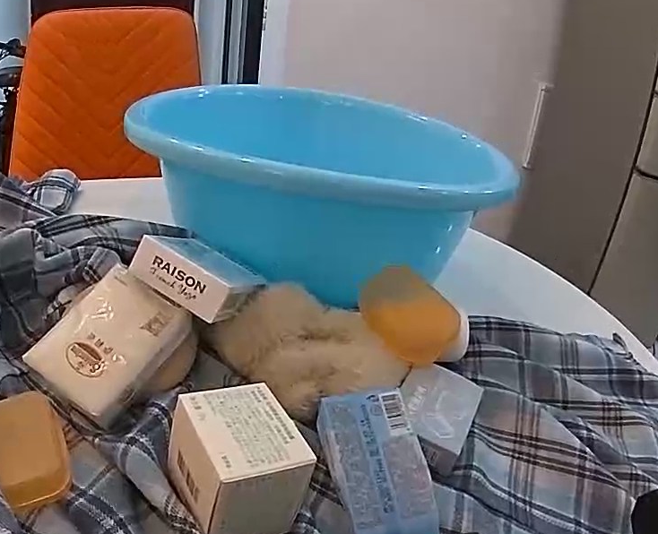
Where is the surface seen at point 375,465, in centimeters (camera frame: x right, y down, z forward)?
(2.3, 9.0, 24.3)

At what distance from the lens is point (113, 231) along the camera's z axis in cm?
34.7

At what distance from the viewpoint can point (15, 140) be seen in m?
0.981

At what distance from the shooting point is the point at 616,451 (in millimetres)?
309

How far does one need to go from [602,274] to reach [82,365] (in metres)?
1.732

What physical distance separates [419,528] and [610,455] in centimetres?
16.1

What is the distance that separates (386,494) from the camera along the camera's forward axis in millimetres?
234

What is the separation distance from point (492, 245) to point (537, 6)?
59.84 inches

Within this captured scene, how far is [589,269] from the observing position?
1.704m

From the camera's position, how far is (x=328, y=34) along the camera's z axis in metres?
1.573

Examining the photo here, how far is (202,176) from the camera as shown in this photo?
33.7 cm

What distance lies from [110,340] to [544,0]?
193.9 cm

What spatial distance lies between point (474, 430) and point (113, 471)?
209 millimetres

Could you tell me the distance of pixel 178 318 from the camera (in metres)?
0.278

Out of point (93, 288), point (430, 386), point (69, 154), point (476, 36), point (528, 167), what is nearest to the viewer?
point (93, 288)

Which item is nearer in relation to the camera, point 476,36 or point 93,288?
point 93,288

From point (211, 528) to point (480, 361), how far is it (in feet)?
0.753

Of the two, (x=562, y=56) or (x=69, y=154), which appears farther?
(x=562, y=56)

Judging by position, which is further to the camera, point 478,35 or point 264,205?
point 478,35

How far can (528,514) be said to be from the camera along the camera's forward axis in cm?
26.4

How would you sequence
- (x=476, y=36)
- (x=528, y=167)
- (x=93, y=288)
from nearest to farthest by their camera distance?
(x=93, y=288) → (x=476, y=36) → (x=528, y=167)

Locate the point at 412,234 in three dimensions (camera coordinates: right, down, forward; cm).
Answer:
(5.1, -2.1, 33.6)

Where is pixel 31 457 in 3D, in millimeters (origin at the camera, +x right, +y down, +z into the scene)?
(-132, 83, 210)
